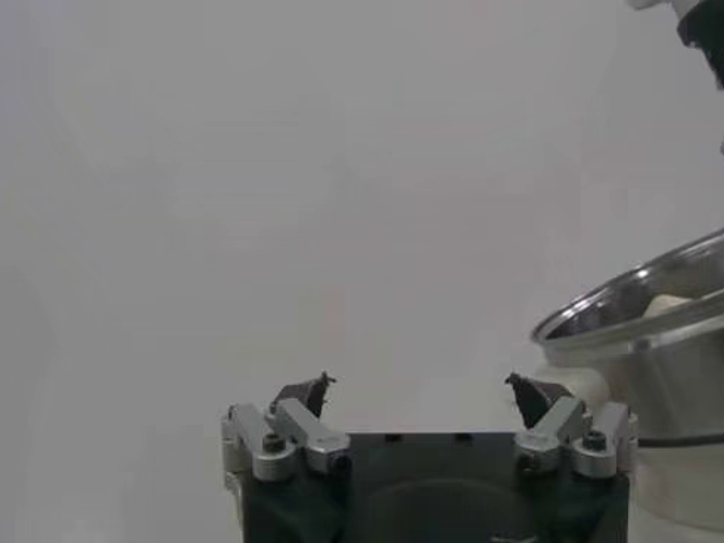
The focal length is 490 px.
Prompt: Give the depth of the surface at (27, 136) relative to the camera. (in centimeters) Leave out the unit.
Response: 67.7

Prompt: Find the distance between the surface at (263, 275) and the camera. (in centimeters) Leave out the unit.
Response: 66.4

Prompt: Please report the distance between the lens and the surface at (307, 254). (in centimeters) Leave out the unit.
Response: 66.5

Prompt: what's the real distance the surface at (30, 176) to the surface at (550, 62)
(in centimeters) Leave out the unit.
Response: 73.6

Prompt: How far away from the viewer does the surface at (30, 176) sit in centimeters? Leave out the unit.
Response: 67.5

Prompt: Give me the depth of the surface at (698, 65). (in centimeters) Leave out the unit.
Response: 67.5

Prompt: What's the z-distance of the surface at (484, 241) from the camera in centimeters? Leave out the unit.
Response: 66.4

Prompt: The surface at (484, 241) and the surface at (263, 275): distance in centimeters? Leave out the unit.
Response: 30.6

